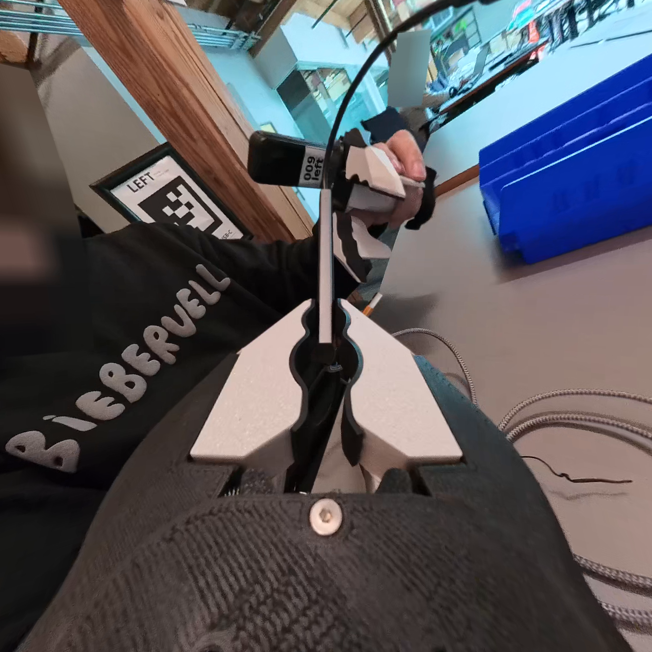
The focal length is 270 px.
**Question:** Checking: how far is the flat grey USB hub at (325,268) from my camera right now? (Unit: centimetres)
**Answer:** Roughly 14.9 cm from the viewpoint.

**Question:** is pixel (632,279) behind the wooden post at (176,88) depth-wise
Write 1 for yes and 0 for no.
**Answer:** 0

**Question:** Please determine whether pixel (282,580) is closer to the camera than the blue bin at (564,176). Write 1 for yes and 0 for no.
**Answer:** 1

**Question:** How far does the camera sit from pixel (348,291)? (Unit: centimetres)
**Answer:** The depth is 40.6 cm.

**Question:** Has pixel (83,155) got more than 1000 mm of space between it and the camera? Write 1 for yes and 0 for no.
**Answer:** 1

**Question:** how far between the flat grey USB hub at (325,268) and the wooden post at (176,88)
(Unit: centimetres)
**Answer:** It comes to 87.1 cm.

